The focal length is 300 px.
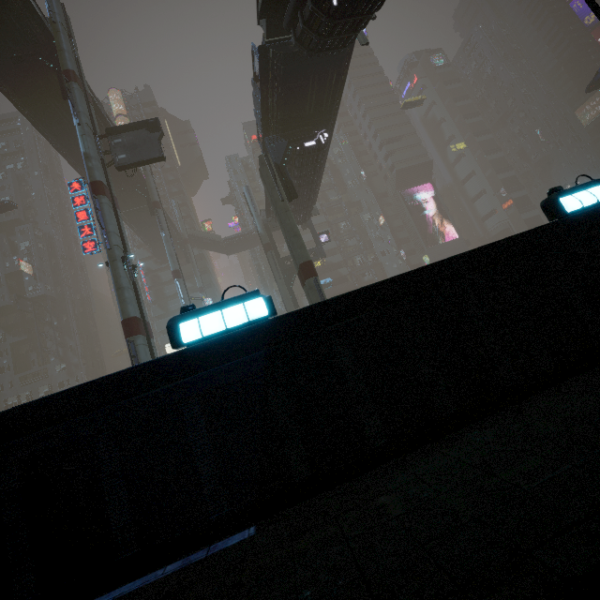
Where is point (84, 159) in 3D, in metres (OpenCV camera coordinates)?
(-13.37, -8.71, 18.64)

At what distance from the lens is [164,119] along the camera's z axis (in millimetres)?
71562

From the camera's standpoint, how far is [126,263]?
17.6 metres

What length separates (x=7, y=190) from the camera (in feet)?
199

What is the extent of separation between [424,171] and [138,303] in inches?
2667

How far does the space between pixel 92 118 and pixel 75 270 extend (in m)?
56.9

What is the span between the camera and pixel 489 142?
79.9 metres

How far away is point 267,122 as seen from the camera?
21.0 m

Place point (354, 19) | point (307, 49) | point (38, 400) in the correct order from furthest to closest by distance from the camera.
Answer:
point (307, 49) > point (354, 19) > point (38, 400)

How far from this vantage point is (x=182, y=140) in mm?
70438

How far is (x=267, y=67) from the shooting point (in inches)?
683

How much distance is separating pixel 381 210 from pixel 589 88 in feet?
125

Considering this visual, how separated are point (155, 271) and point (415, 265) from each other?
54.5m

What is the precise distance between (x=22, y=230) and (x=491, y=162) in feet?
353

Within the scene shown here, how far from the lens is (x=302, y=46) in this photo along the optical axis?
1445 cm

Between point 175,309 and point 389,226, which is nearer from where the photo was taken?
point 175,309

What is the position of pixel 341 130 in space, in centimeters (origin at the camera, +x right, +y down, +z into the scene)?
(1018, -4128, 7319)

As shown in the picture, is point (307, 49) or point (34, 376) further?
point (34, 376)

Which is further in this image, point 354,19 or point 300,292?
point 300,292

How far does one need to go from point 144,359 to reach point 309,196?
794 inches

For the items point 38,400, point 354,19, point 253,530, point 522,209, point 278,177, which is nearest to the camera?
point 253,530

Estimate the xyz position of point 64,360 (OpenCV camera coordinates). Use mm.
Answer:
(-43177, 11073, 54938)

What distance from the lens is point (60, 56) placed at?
803 inches
